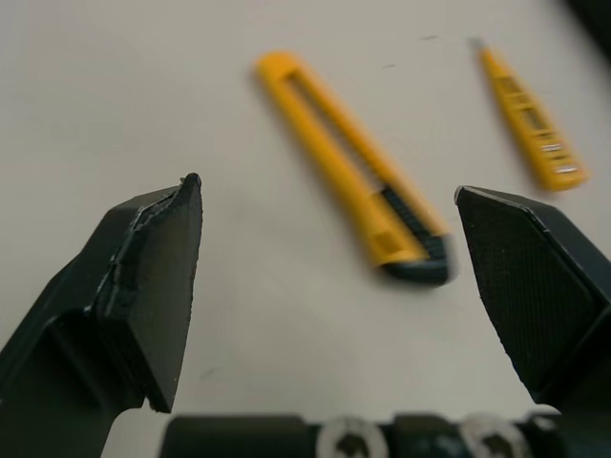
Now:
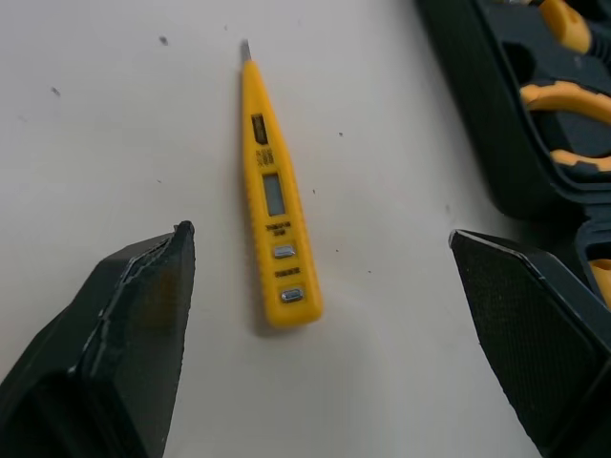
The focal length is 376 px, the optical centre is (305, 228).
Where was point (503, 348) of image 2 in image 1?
on the gripper
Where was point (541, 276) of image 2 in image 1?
on the gripper
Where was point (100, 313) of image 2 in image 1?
on the gripper
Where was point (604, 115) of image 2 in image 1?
out of view
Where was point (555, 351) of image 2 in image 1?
on the gripper
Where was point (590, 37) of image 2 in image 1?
out of view
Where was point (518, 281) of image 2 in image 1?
on the gripper
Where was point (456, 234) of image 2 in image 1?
on the gripper
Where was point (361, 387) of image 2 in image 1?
out of view
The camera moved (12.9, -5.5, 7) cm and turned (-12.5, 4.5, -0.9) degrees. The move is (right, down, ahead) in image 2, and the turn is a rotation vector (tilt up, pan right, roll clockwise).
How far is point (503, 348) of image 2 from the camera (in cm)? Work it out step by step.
Same point in image 1: it moves with the camera, so can't triangulate
Estimated depth ≈ 7.7 cm
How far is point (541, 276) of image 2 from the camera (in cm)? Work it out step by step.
Same point in image 1: it moves with the camera, so can't triangulate
Estimated depth ≈ 6.6 cm
